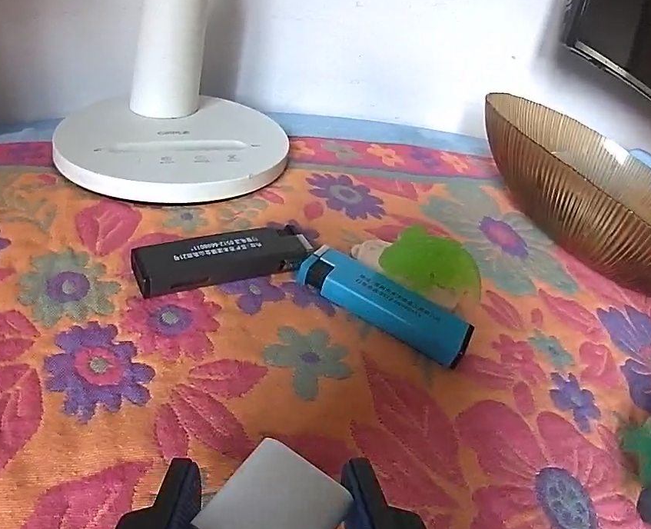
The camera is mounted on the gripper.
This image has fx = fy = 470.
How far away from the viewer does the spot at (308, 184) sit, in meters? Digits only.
0.303
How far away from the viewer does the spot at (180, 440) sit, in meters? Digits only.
0.138
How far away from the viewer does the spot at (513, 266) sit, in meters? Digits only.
0.290
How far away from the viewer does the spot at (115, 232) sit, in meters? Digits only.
0.217
